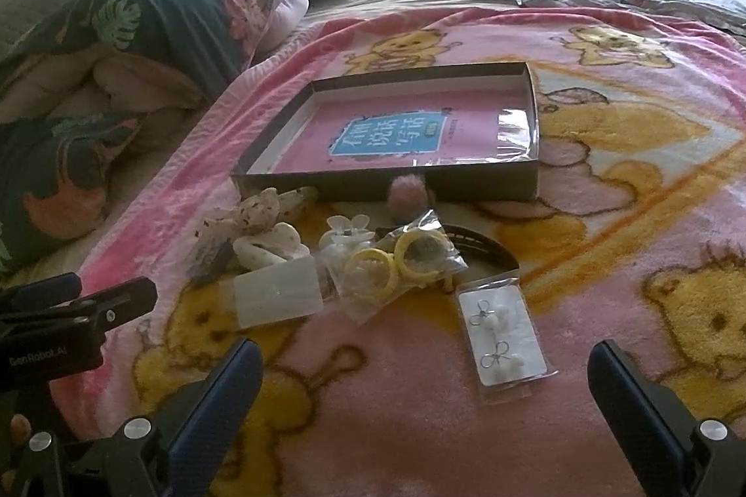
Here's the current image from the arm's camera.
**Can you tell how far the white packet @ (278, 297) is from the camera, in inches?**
I'd estimate 10.5 inches.

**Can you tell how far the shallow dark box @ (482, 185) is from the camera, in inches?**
I'd estimate 13.1 inches.

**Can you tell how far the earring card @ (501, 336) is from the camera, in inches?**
I'd estimate 9.0 inches.

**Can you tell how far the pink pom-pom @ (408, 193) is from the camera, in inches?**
I'd estimate 12.4 inches.

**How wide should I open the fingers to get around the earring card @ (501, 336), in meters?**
Approximately 0.041 meters.

